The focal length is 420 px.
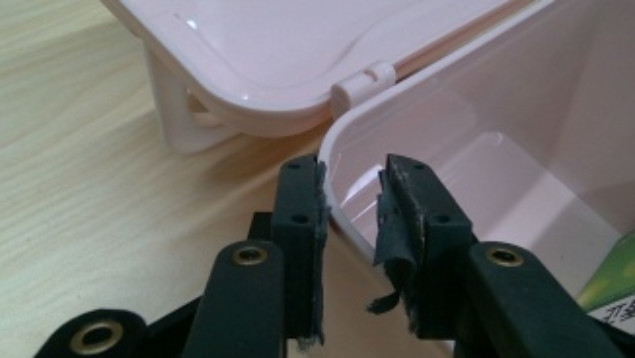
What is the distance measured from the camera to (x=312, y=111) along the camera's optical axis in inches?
4.70

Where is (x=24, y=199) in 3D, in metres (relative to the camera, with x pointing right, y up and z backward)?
(-0.151, -0.011, -0.216)

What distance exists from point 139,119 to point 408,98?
0.602ft

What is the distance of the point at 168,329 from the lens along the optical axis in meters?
0.066

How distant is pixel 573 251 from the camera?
25.7 cm

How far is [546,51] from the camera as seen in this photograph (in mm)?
229

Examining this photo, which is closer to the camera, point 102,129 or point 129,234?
point 129,234

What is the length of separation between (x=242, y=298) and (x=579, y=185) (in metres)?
0.281

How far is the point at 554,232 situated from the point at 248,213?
18.8 centimetres

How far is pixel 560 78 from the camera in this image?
247mm

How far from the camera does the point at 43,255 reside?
0.204 metres

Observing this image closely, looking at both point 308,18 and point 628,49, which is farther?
point 628,49

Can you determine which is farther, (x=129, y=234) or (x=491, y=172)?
(x=491, y=172)

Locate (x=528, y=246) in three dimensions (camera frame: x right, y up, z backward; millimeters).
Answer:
(127, -40, -254)

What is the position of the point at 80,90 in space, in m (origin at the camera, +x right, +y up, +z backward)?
(-0.146, 0.055, -0.258)

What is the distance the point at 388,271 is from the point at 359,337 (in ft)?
0.168

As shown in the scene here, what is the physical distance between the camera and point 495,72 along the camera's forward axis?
0.653ft

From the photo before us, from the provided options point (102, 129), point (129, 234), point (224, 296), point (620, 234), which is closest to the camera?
point (224, 296)

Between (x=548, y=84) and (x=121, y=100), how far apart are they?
0.260 m

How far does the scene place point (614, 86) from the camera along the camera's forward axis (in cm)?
23.1

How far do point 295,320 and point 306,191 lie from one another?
2.6cm

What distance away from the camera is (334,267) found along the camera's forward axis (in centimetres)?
10.4

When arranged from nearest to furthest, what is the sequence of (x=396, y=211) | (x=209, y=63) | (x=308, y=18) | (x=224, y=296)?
1. (x=224, y=296)
2. (x=396, y=211)
3. (x=209, y=63)
4. (x=308, y=18)
